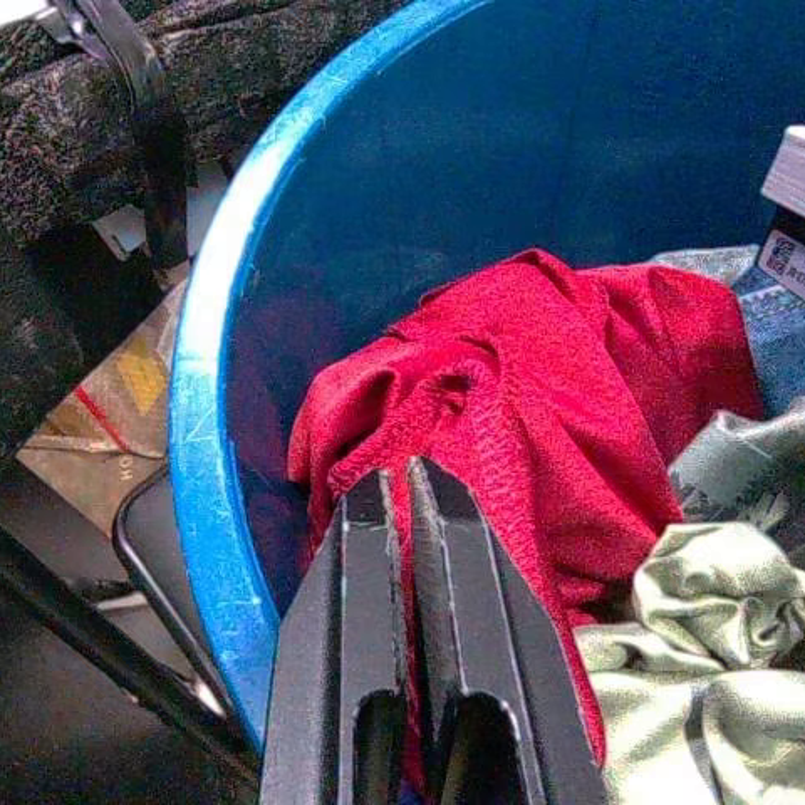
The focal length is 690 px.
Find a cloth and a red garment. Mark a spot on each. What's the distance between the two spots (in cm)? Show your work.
Cloth: pixel (706, 728), depth ≈ 13.0 cm
Red garment: pixel (554, 384), depth ≈ 16.3 cm
Offset across the image ≈ 6.8 cm
Depth offset = 16.3 − 13.0 = 3.3 cm
Total distance = √(offset across the image² + depth offset²) = √(6.8² + 3.3²) = 7.6 cm
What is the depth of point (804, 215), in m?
0.186
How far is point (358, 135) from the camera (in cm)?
21.0
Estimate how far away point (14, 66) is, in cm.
22.0
